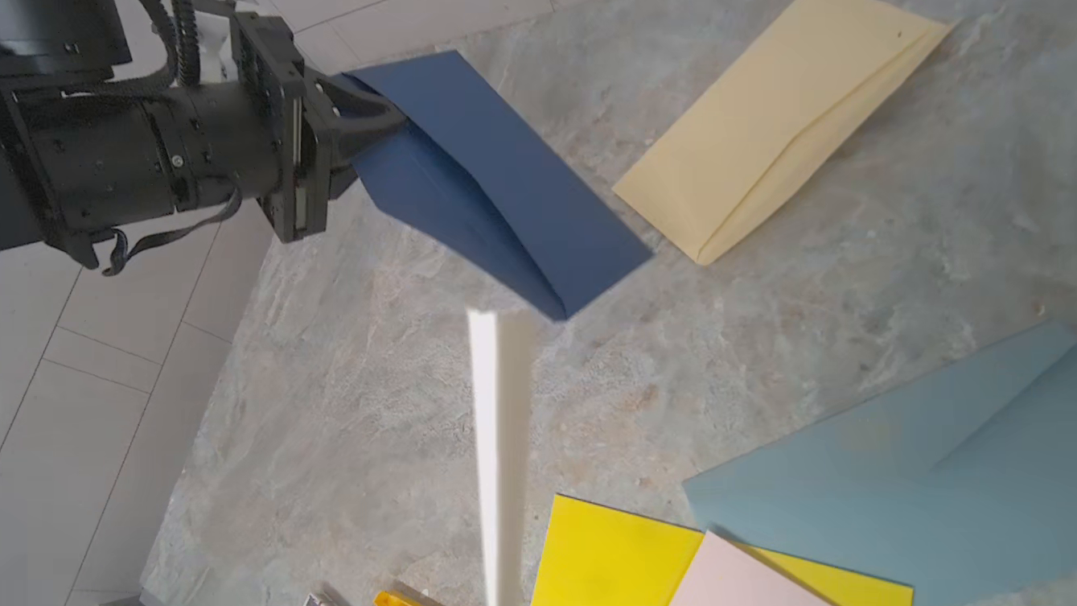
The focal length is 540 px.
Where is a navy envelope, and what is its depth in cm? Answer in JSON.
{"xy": [465, 175], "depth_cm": 40.9}
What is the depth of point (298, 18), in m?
0.74
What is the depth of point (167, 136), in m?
0.28
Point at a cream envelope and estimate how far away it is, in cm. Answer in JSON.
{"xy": [840, 47], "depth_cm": 42.3}
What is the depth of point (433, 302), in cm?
56.7
